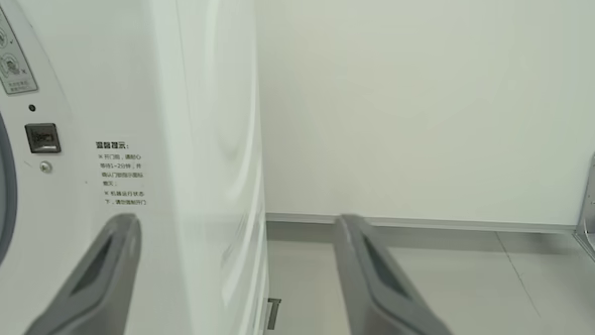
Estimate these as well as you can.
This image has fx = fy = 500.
Input: State how much farther from the camera the point at (9,315) is than the point at (45,169). Tell me briefly.
Output: By about 5.2 cm.
Input: From the camera, how far is the point at (533,179)? Tell me briefly.
Output: Looks like 94.8 cm.
Input: what depth is the point at (326,326) at
Tell me briefly.
Output: Maybe 82.8 cm.
Input: Range to the point at (578,291)? Tell me briefly.
Output: The point at (578,291) sits about 94.0 cm away.
Input: Along the viewing direction, how far away is the point at (508,143)? Tell me briefly.
Output: I'd estimate 92.3 cm.
Input: What depth does the camera see the point at (262,258) at? Tell me briefly.
Output: Estimated at 83.4 cm.
